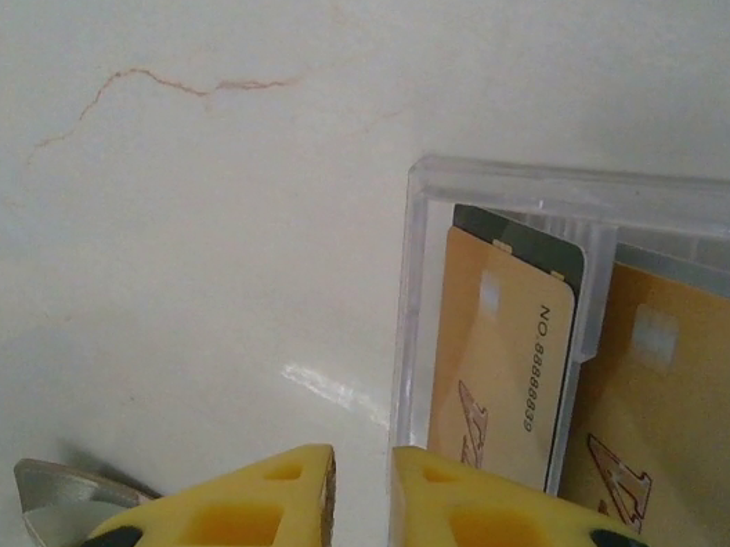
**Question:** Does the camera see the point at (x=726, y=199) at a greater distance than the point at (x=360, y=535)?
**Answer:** No

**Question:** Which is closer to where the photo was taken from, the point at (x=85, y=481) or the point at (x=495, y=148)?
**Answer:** point at (x=495, y=148)

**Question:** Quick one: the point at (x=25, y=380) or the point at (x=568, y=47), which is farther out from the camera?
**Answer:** point at (x=25, y=380)

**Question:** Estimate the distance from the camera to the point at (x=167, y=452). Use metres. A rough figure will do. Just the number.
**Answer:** 0.22

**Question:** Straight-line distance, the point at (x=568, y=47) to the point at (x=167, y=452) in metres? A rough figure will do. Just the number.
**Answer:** 0.20

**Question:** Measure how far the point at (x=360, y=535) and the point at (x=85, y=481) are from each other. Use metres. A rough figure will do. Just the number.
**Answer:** 0.13

